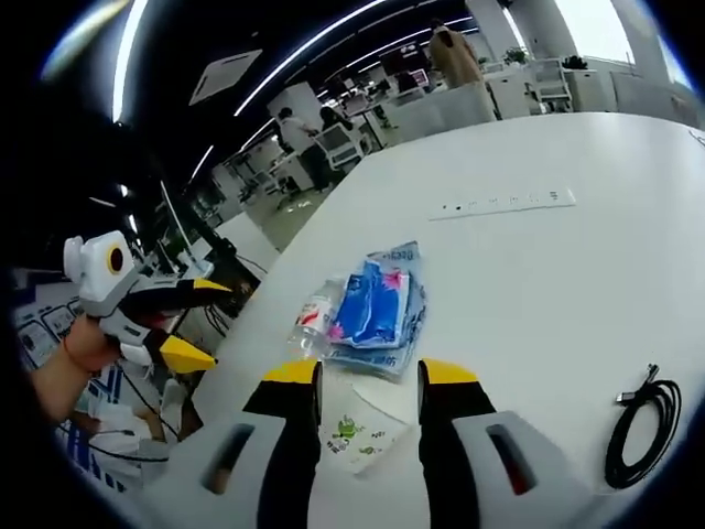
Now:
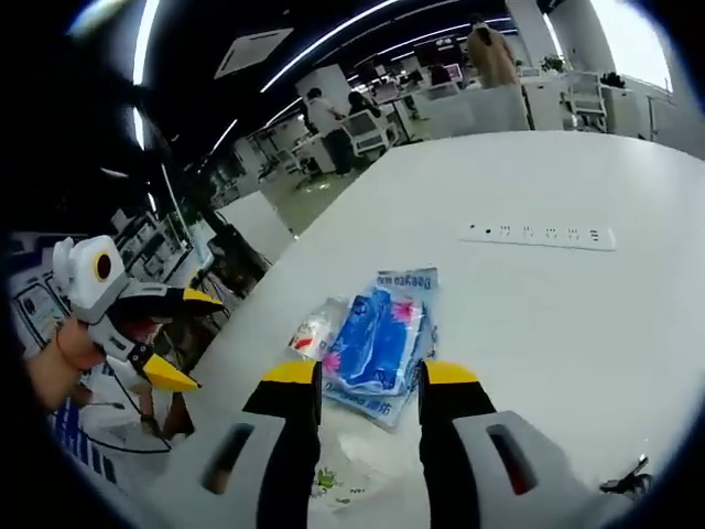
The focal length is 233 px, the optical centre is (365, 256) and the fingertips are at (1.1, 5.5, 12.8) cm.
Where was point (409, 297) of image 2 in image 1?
[396, 268]
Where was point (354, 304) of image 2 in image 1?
[349, 283]
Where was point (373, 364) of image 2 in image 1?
[373, 323]
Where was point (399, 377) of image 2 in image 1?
[397, 334]
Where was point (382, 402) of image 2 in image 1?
[387, 357]
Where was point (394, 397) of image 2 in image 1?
[397, 349]
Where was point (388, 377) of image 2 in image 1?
[388, 333]
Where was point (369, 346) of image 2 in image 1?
[367, 309]
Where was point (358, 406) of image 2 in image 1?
[366, 363]
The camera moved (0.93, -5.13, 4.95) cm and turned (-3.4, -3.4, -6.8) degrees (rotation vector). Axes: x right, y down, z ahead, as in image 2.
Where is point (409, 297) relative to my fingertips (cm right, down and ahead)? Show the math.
In image 1: (396, 268)
Lens distortion: small
Corrected for the turn = (396, 268) rotated by (3.4, 3.4, 6.8) degrees = (409, 259)
Shift in y = 259 - 297 = -38 px
Pixels from centre = 259 - 256 = 3 px
Depth = (focal length * move down - pixels from centre * move ahead) / shift = (233 * (-5.13) - 3 * 4.95) / (-38) = (-1195.29 - 14.85) / (-38) = -1210.14 / (-38) = 31.8 cm
Right of the camera: about 6.1 cm
Down from the camera: about 5.8 cm
Offset = (right, down, depth) - fingertips = (6.1, 5.8, 31.8) - (1.1, 5.5, 12.8) = (5.0, 0.3, 19.0) cm
Is that point where the fingertips would close? no
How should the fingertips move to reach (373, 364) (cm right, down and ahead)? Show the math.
In image 1: (373, 323)
Lens distortion: too large to triangulate
Depth: about 24.0 cm
Right of the camera: about 1.0 cm
Down from the camera: about 12.1 cm
Offset = (right, down, depth) - fingertips = (1.0, 12.1, 24.0) - (1.1, 5.5, 12.8) = (-0.1, 6.6, 11.2) cm
Is that point where the fingertips would close? no
